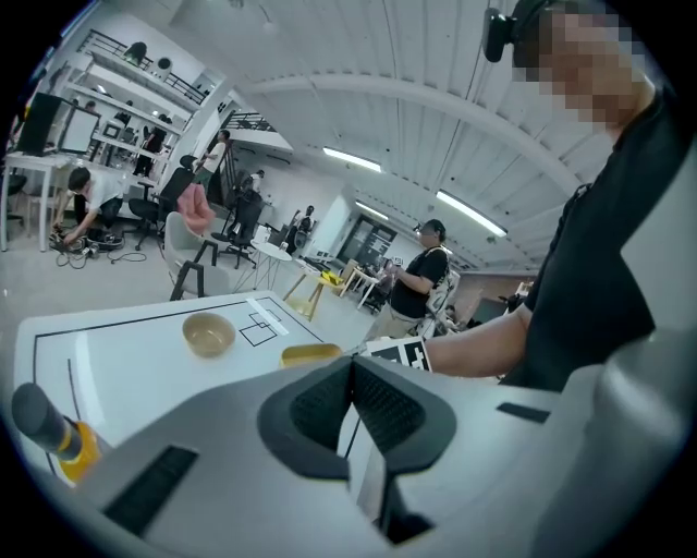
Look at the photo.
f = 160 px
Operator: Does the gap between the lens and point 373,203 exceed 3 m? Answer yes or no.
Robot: Yes
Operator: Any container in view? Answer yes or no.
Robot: Yes
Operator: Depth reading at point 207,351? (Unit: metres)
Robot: 0.25 m
